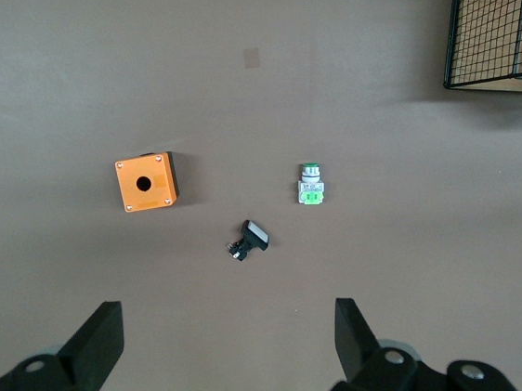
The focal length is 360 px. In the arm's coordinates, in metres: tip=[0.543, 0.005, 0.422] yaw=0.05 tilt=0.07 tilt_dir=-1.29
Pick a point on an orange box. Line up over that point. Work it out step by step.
Orange box: at (145, 181)
Where the gripper would land: (243, 169)
Offset right in the picture ≈ -0.145 m
Offset up in the picture ≈ -0.008 m
Picture right, in the arm's axes = (cos(yaw), sin(yaw)) = (cos(0.05), sin(0.05)) = (0.999, 0.050)
Picture up, in the arm's axes = (-sin(yaw), cos(yaw)) = (-0.050, 0.999)
Move = offset right × picture right + offset up × picture up = -0.145 × (0.999, 0.050) + (-0.008) × (-0.050, 0.999) = (-0.144, -0.015) m
Target = tip + move = (0.543, 0.005) + (-0.144, -0.015) = (0.399, -0.010) m
Distance to move = √((-0.144)² + (-0.015)²) = 0.145 m
Lined up already (within 0.02 m)? 0.145 ≥ 0.02, so no
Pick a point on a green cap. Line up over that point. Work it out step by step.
Green cap: at (311, 187)
Where the gripper would land: (243, 169)
Offset right in the picture ≈ 0.107 m
Offset up in the picture ≈ -0.026 m
Picture right, in the arm's axes = (cos(yaw), sin(yaw)) = (cos(0.05), sin(0.05)) = (0.999, 0.050)
Picture up, in the arm's axes = (-sin(yaw), cos(yaw)) = (-0.050, 0.999)
Move = offset right × picture right + offset up × picture up = 0.107 × (0.999, 0.050) + (-0.026) × (-0.050, 0.999) = (0.108, -0.021) m
Target = tip + move = (0.543, 0.005) + (0.108, -0.021) = (0.651, -0.016) m
Distance to move = √(0.108² + (-0.021)²) = 0.110 m
Lined up already (within 0.02 m)? 0.110 ≥ 0.02, so no
